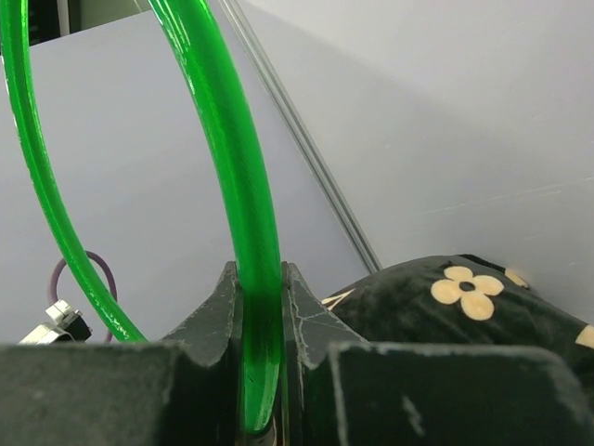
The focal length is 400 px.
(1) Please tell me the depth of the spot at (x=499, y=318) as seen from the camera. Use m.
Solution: 0.563 m
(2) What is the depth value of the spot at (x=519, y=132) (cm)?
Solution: 62.3 cm
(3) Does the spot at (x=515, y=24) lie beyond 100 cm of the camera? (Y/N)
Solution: N
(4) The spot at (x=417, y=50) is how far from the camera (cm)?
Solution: 68.0 cm
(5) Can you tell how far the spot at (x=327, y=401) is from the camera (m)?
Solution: 0.035 m
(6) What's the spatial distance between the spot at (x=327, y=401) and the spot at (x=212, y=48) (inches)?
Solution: 3.3 in
